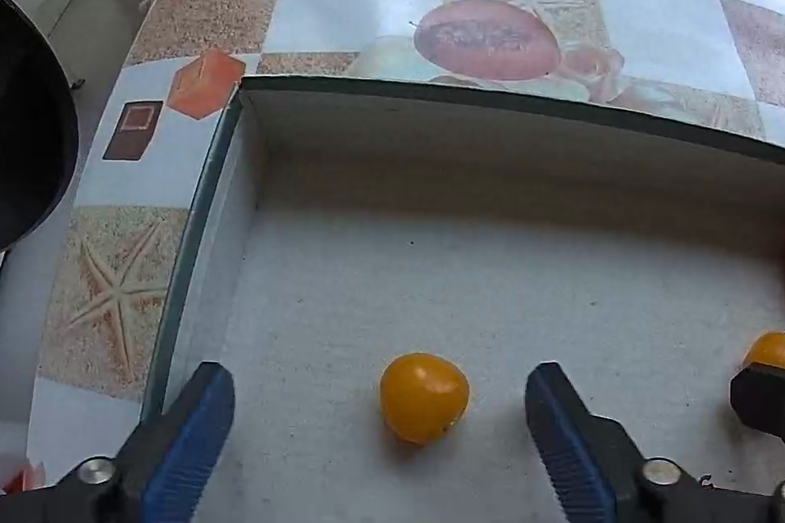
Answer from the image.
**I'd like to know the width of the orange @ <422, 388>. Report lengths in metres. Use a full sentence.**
From the image, the width of the orange @ <422, 388> is estimated at 0.021 m.

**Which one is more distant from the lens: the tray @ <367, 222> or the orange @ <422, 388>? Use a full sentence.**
Between the tray @ <367, 222> and the orange @ <422, 388>, the more distant from the lens is the tray.

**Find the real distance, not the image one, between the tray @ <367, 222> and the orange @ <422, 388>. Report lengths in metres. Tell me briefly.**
Straight-line distance, the tray @ <367, 222> to the orange @ <422, 388>: 0.054 m.

